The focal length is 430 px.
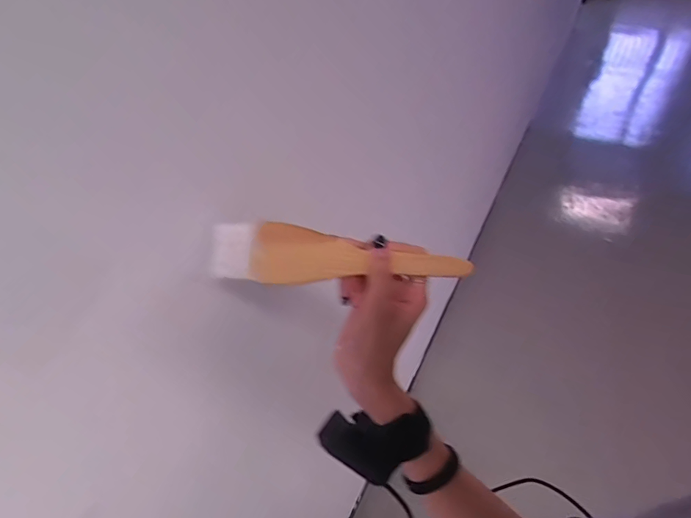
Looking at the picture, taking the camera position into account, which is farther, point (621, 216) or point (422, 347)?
point (621, 216)

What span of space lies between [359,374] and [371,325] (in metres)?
0.042

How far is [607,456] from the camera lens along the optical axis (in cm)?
165.0

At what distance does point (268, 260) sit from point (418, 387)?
4.692ft

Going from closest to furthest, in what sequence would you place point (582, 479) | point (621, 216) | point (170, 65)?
point (170, 65)
point (582, 479)
point (621, 216)

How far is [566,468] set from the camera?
162.1 centimetres

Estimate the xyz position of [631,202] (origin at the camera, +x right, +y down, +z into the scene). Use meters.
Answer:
(1.605, -0.314, 2.390)

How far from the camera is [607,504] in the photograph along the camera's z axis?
1575mm

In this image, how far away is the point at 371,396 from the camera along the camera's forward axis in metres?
0.344

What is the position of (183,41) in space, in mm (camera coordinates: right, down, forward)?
(-210, -283, 556)

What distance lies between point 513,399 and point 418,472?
1481mm

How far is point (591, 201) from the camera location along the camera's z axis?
7.930 ft

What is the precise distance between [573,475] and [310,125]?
5.340 feet

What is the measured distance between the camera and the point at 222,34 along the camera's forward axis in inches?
20.85

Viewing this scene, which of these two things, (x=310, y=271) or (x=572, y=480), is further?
(x=572, y=480)

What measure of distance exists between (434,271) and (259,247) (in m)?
0.139

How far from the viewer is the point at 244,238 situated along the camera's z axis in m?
0.331

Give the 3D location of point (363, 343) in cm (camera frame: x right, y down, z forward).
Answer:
(1.4, 6.8, 34.0)

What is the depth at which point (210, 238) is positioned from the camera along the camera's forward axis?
33.3cm

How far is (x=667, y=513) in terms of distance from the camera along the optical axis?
0.258m

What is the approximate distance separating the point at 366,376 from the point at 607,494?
1.777 meters

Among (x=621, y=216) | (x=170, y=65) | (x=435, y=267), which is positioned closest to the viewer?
(x=435, y=267)

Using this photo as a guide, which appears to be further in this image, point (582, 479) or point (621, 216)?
point (621, 216)
